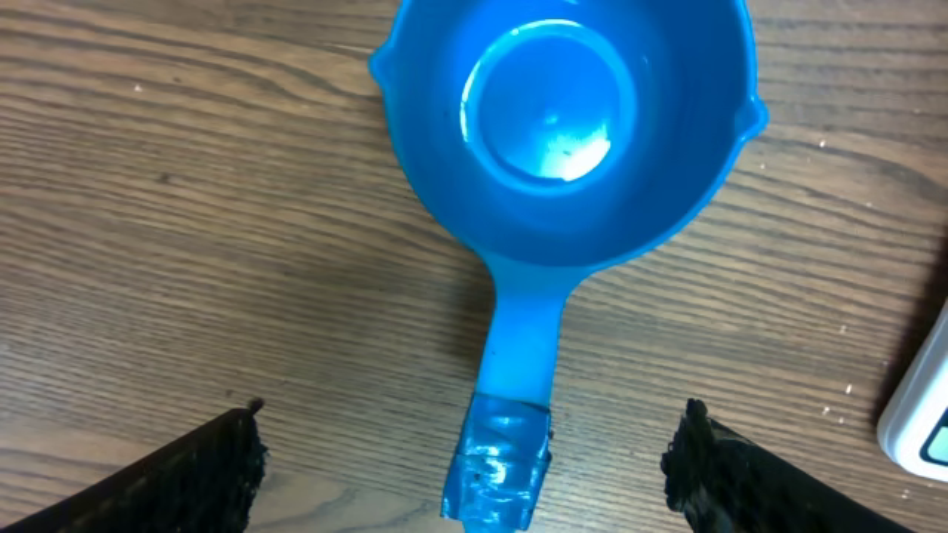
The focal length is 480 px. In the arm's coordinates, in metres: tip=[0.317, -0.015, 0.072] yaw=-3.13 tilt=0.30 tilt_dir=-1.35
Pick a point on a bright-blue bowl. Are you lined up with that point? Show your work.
Bright-blue bowl: at (573, 108)
Spot straight below the gripper: (479, 376)
Error right in the picture ≈ 0.027 m
Error up in the picture ≈ 0.075 m
Picture right, in the arm's axes = (cos(yaw), sin(yaw)) = (cos(-3.13), sin(-3.13)) = (-1.000, -0.012)
Picture up, in the arm's axes = (-sin(yaw), cos(yaw)) = (0.012, -1.000)
Move = error right × picture right + error up × picture up = 0.027 × (-1.000, -0.012) + 0.075 × (0.012, -1.000) = (-0.026, -0.075) m
New position = tip + move = (0.317, -0.015) + (-0.026, -0.075) = (0.291, -0.090) m
Length of the move = √((-0.026)² + (-0.075)²) = 0.079 m
Lined up (within 0.02 m)? 0.079 ≥ 0.02, so no
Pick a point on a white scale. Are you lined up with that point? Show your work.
White scale: at (913, 422)
Spot straight below the gripper: (479, 376)
Error right in the picture ≈ 0.140 m
Error up in the picture ≈ -0.024 m
Picture right, in the arm's axes = (cos(yaw), sin(yaw)) = (cos(-3.13), sin(-3.13)) = (-1.000, -0.012)
Picture up, in the arm's axes = (-sin(yaw), cos(yaw)) = (0.012, -1.000)
Move = error right × picture right + error up × picture up = 0.140 × (-1.000, -0.012) + (-0.024) × (0.012, -1.000) = (-0.140, 0.022) m
New position = tip + move = (0.317, -0.015) + (-0.140, 0.022) = (0.177, 0.007) m
Length of the move = √((-0.140)² + 0.022²) = 0.142 m
Lined up (within 0.02 m)? 0.142 ≥ 0.02, so no
